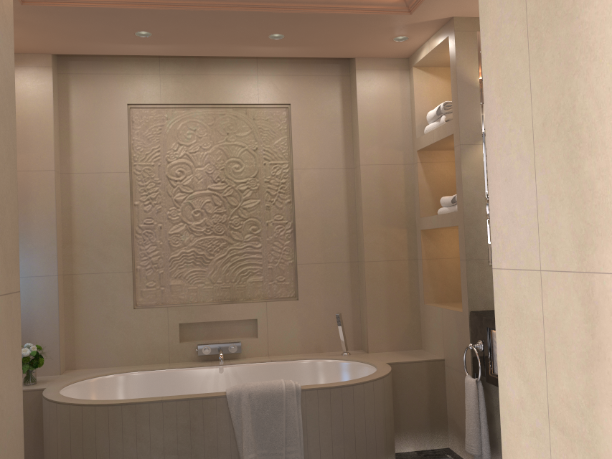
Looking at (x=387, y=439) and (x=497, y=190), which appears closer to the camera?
(x=497, y=190)

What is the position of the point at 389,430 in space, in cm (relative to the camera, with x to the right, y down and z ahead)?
(45, 109, 345)

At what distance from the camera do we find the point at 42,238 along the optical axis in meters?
3.85

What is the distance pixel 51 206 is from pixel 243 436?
6.17 feet

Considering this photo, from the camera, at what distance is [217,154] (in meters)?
4.23

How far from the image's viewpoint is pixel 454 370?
12.2 ft

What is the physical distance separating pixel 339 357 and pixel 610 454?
3054 millimetres

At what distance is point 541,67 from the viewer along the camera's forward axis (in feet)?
3.97

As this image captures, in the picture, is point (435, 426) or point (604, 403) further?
point (435, 426)

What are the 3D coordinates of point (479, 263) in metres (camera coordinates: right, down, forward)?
(0.96, 0.19, 3.52)

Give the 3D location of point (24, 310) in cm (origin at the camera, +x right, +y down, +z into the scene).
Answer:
(-169, 48, 381)

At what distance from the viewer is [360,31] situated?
147 inches

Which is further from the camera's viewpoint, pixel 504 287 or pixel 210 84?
pixel 210 84

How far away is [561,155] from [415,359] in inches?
113

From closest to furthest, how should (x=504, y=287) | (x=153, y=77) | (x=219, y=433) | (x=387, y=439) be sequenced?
(x=504, y=287)
(x=219, y=433)
(x=387, y=439)
(x=153, y=77)

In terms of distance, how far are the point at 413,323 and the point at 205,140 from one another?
184cm

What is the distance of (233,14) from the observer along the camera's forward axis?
3.39 m

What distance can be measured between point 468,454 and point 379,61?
99.3 inches

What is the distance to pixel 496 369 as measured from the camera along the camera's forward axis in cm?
315

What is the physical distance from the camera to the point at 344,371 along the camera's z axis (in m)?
3.98

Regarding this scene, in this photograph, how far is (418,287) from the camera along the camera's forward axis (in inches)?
167

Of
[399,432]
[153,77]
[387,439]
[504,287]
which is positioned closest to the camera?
[504,287]

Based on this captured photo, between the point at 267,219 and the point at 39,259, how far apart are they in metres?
1.44
